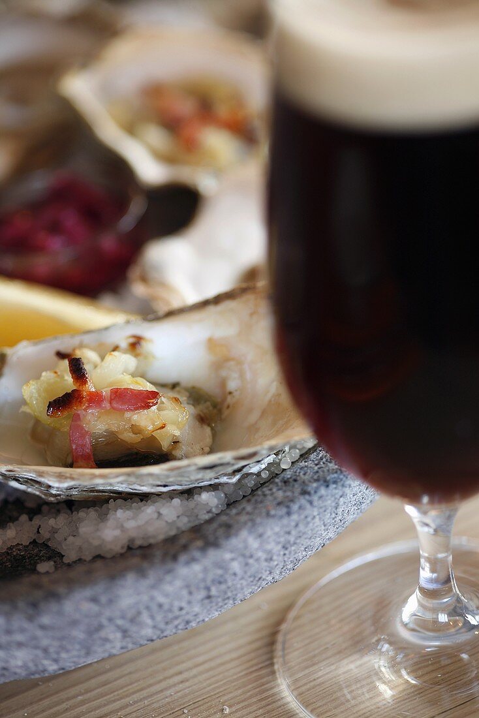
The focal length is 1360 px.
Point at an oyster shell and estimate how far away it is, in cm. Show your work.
Position in the image: (156, 66)
Opposite edges: (83, 115), (262, 54)
Apparent size = √((262 - 83)² + (115 - 54)²) = 189 px
Physical size ≈ 7.2 cm
Distance = focal length · physical size / apparent size = 1360 · 7.2 / 189 = 51.8 cm
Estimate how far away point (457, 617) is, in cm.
29.0
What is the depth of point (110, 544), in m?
0.290
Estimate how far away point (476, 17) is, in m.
0.242
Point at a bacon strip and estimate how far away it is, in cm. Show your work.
Position in the image: (102, 401)
Opposite edges: (47, 407), (158, 397)
Apparent size = √((158 - 47)² + (407 - 397)²) = 111 px
Physical size ≈ 2.5 cm
Distance = focal length · physical size / apparent size = 1360 · 2.5 / 111 = 30.6 cm
